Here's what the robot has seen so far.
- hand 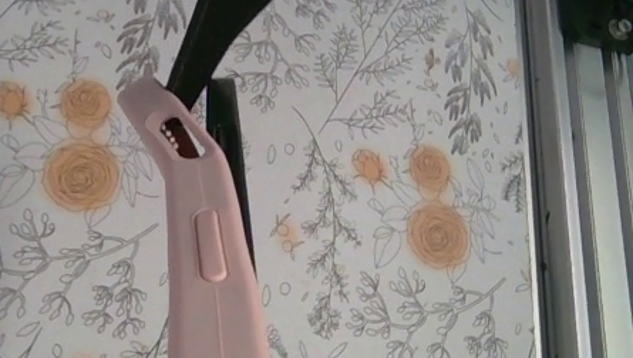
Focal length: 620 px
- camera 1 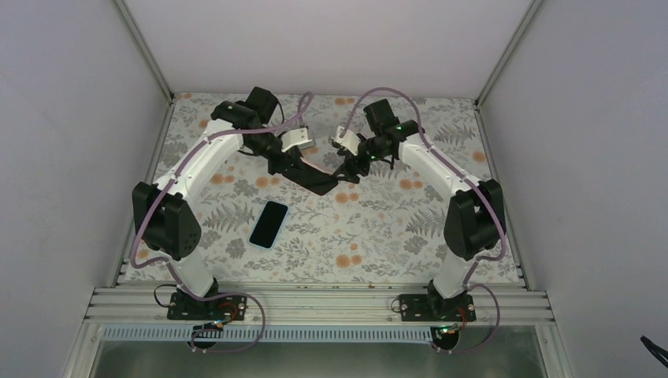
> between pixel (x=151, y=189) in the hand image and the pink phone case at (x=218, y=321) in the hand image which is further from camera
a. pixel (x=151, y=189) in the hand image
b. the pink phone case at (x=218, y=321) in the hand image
a. pixel (x=151, y=189) in the hand image
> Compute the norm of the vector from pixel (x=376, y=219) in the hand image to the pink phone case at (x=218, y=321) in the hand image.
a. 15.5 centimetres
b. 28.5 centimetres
b. 28.5 centimetres
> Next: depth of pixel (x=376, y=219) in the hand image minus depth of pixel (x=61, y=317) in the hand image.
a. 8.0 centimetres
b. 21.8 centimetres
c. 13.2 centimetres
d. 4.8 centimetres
a. 8.0 centimetres
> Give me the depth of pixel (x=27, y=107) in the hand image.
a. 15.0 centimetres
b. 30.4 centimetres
b. 30.4 centimetres
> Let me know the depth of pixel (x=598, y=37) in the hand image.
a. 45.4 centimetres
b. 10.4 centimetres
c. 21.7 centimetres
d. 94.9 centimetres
a. 45.4 centimetres
